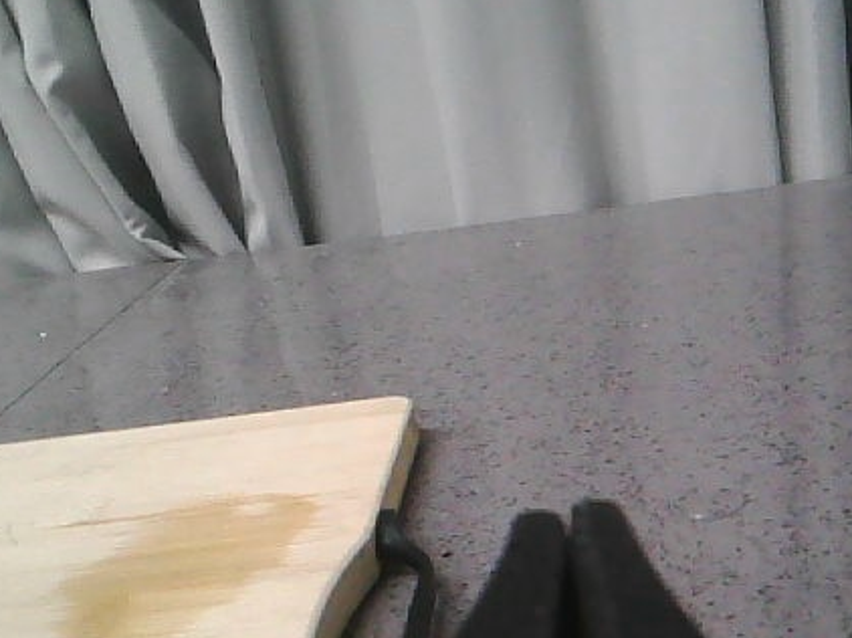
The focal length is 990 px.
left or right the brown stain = left
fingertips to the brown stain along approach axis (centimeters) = 16
